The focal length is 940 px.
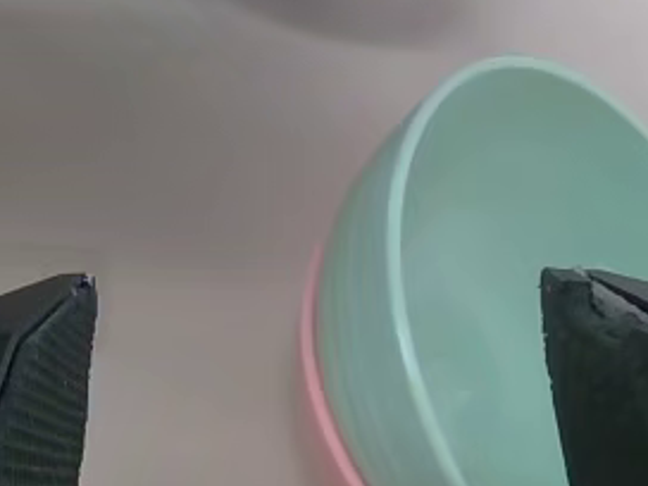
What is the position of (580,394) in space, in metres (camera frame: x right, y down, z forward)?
(0.024, 0.014, 0.093)

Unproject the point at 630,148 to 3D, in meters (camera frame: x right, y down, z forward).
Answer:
(0.076, -0.024, 0.241)

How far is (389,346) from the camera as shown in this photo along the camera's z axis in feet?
0.569

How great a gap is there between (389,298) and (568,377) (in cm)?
7.9

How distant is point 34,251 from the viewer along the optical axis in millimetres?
266

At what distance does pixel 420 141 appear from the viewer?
21.4cm

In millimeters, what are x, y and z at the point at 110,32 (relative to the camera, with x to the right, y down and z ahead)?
(-75, -74, 321)

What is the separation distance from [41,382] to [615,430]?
4.9 cm

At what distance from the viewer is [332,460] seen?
250 millimetres

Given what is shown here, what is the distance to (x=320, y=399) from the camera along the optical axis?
20.6cm

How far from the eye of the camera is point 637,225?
0.812 feet

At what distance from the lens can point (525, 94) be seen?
0.227 metres

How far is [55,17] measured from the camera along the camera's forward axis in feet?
1.039

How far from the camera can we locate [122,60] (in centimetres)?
31.6
